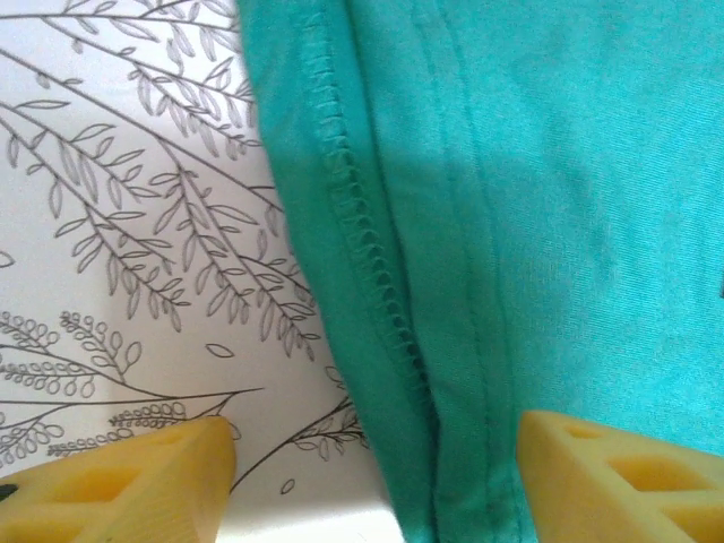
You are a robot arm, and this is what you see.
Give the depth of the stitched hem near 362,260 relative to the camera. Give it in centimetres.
9.1 centimetres.
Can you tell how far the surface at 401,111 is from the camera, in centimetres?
Around 8.9 centimetres.
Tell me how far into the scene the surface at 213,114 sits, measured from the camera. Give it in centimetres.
8.9 centimetres.
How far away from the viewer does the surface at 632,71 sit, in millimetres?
Close to 95 millimetres.
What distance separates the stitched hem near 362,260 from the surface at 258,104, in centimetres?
3.8 centimetres or so.
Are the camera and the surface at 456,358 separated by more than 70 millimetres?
Yes
